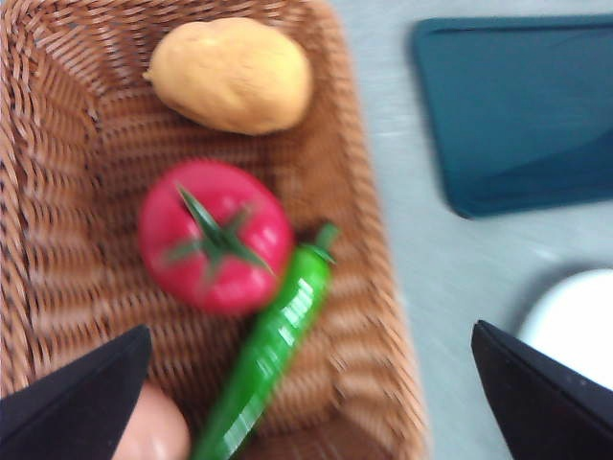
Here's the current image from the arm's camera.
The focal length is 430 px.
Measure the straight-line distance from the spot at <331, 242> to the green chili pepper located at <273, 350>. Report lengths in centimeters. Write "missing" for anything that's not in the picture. 7.3 cm
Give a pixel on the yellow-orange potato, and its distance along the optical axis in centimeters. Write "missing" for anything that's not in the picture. <232, 73>, 24.3 cm
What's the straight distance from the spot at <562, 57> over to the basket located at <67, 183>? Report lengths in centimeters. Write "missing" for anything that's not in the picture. 39.2 cm
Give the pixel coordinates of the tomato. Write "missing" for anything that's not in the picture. <215, 237>
